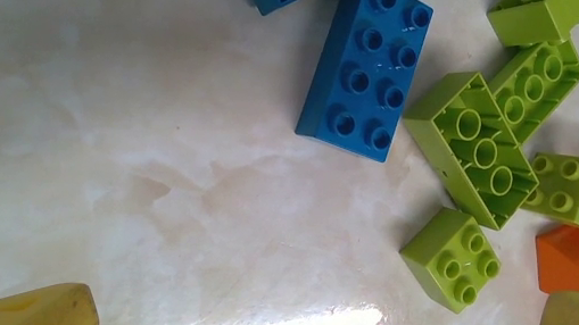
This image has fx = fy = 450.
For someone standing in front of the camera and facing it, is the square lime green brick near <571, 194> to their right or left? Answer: left
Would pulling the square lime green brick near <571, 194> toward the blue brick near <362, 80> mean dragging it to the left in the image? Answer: yes
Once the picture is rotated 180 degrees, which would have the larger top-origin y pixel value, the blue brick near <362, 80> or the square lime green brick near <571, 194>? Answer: the blue brick
